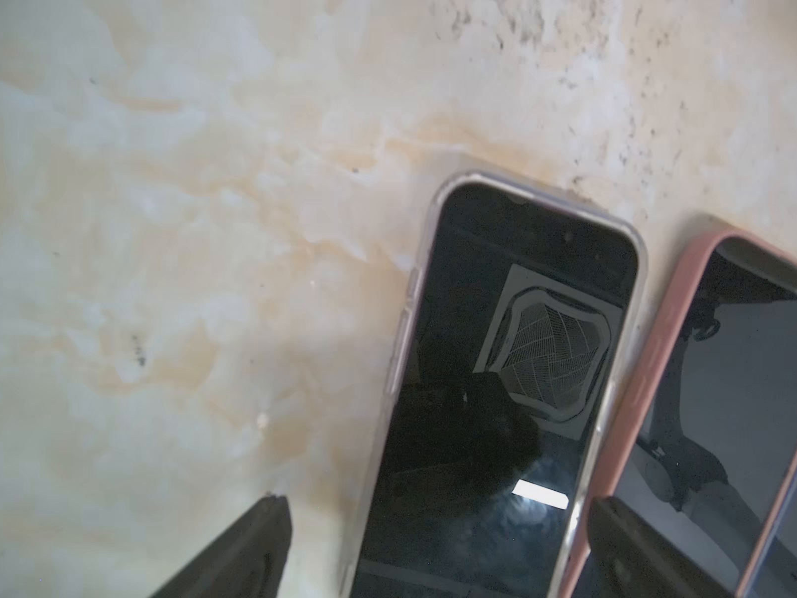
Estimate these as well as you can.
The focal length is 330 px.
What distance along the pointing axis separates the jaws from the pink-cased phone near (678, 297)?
The forward offset of the pink-cased phone near (678, 297) from the gripper's fingertips along the approach axis is 44 mm.
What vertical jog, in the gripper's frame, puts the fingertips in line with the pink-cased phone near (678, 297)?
The up/down move of the end effector in its own frame that lines it up with the pink-cased phone near (678, 297) is 40 mm up.
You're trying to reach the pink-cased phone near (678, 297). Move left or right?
Horizontally, the pink-cased phone near (678, 297) is offset from the gripper to the right.
